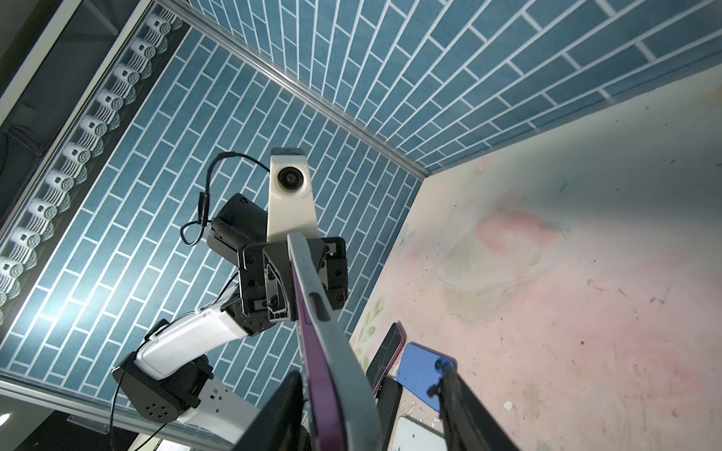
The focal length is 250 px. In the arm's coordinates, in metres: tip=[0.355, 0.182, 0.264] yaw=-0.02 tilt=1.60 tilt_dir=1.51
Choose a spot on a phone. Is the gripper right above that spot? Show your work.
Phone: at (422, 362)
Spot straight below the gripper: below the image
Gap right in the image ≈ -0.191 m
Gap up in the image ≈ 0.262 m
Image right, in the arm's axes = (cos(yaw), sin(yaw)) = (cos(-0.02), sin(-0.02)) = (1.000, -0.020)
Image up, in the arm's axes = (-sin(yaw), cos(yaw)) = (0.020, 1.000)
Move = gap right × image right + gap up × image up = -0.191 × (1.000, -0.020) + 0.262 × (0.020, 1.000) = (-0.186, 0.266) m
Goal = tip + move = (0.355, 0.182) + (-0.186, 0.266) = (0.169, 0.448) m
Length of the move = √((-0.186)² + 0.266²) = 0.325 m
Lined up (within 0.02 m)? 0.325 ≥ 0.02, so no
